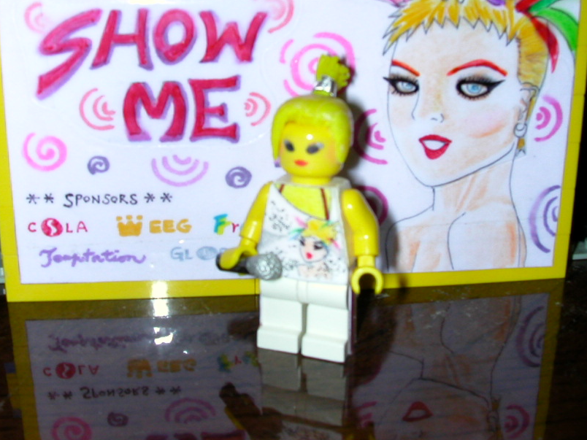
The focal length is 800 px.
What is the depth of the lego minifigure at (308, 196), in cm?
13.1
